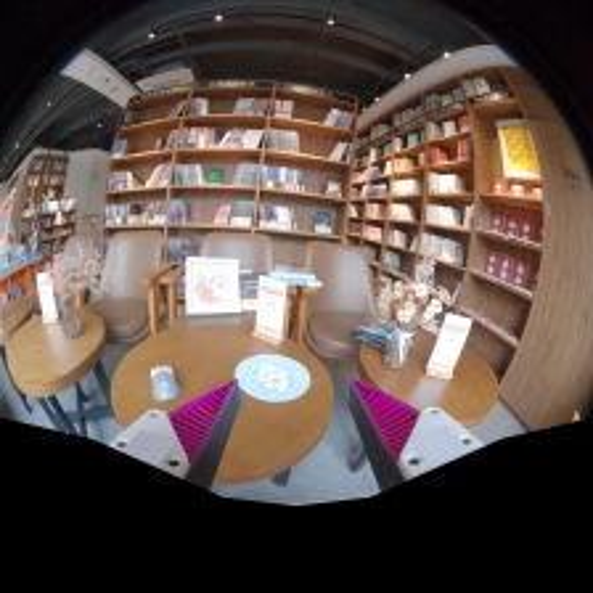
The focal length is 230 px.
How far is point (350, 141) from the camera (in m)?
2.035
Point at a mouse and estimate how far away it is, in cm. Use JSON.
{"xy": [165, 385], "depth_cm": 43.5}
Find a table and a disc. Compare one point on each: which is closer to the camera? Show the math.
Table: at (268, 432), depth: about 41.1 cm
Disc: at (273, 377), depth: about 59.1 cm
Depths: 41.1 < 59.1
Closer to the camera: table
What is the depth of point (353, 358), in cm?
103.0
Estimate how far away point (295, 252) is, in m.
2.440
